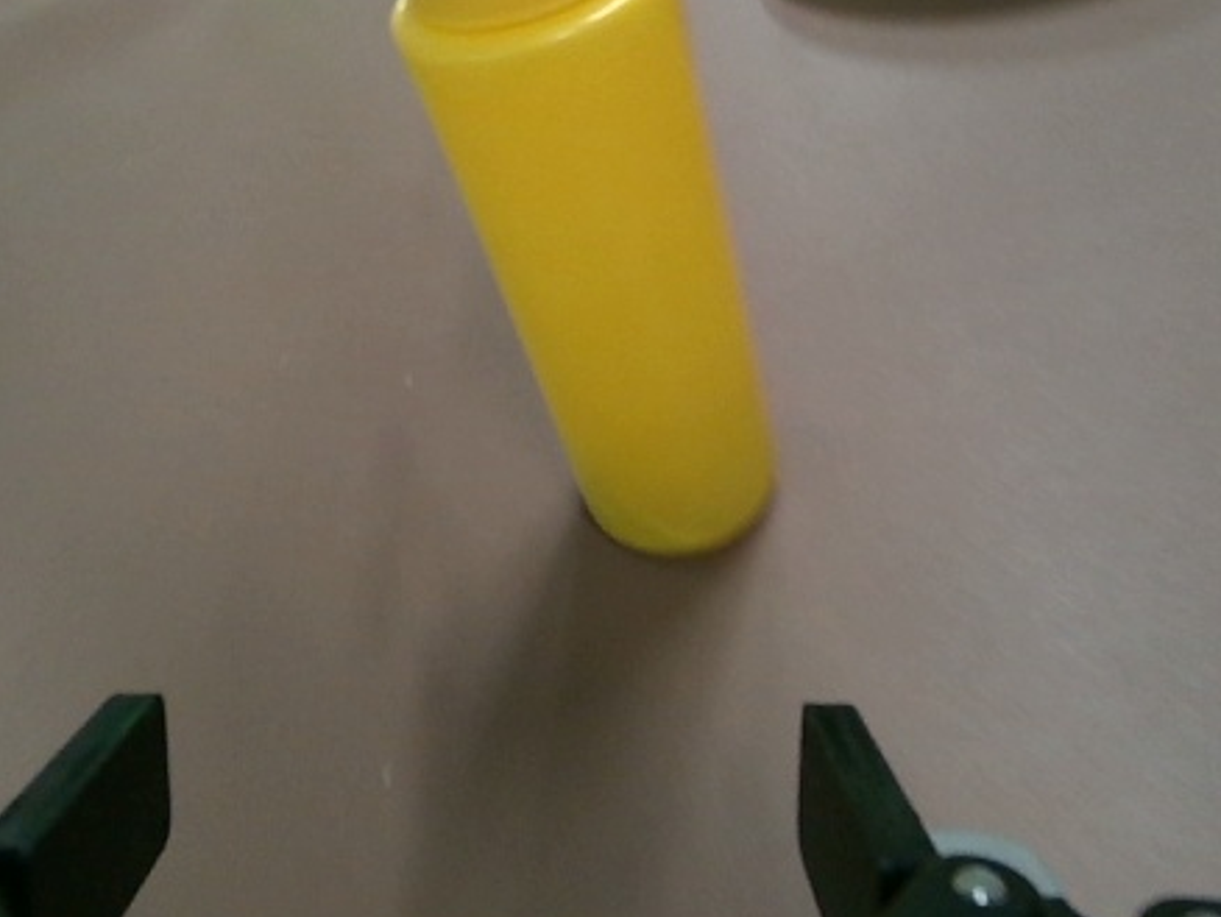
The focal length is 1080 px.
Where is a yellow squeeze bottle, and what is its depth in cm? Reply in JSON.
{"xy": [536, 20], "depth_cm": 15.9}
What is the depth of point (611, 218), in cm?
18.1
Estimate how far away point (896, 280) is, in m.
0.296
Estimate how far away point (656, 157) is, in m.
0.177
